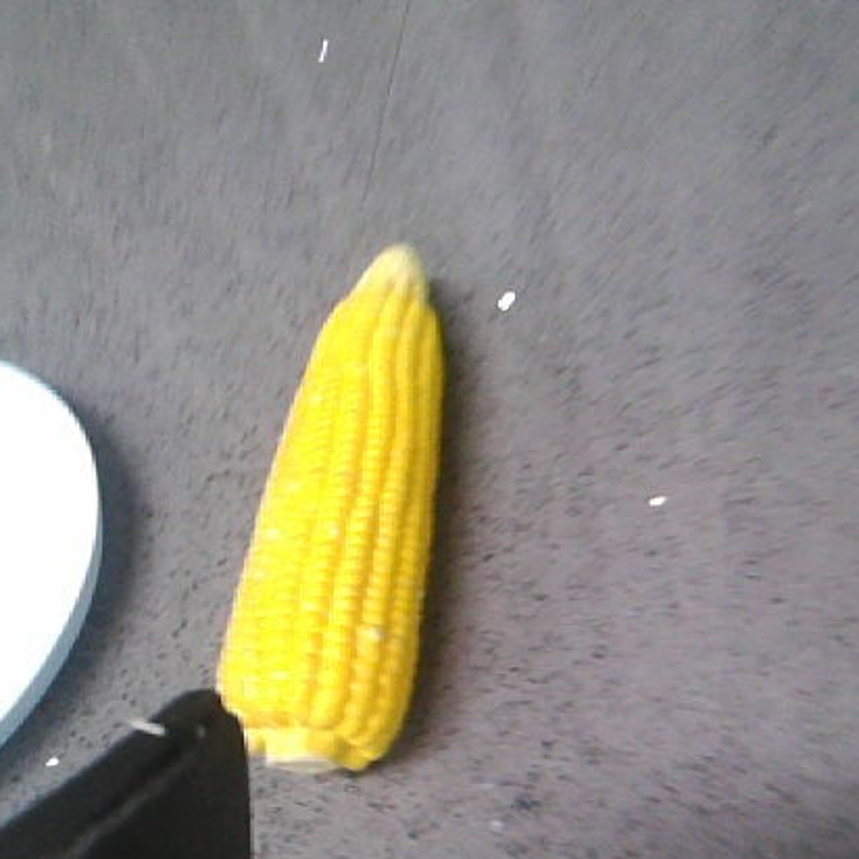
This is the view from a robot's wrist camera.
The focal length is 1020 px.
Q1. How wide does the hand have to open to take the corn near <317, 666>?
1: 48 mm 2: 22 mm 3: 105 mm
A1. 1

